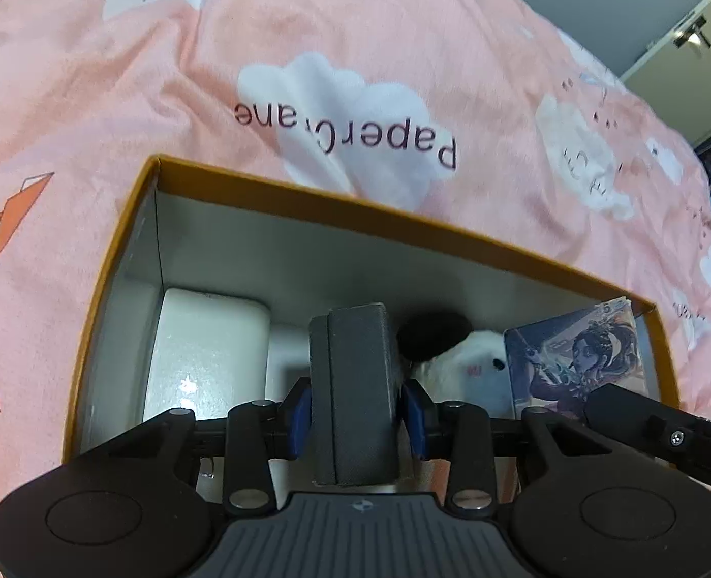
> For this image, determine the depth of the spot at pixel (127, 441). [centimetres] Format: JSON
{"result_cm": 7.3}
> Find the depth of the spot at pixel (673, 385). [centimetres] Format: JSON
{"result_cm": 17.4}
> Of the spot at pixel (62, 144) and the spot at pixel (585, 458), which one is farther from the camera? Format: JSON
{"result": "spot at pixel (62, 144)"}
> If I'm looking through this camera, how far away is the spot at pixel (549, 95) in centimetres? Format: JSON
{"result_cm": 34.1}
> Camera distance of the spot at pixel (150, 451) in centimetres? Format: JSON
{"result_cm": 7.6}
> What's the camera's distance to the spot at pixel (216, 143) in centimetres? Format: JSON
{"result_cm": 21.8}
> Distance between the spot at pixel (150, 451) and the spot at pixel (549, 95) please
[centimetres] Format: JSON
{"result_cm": 45.1}
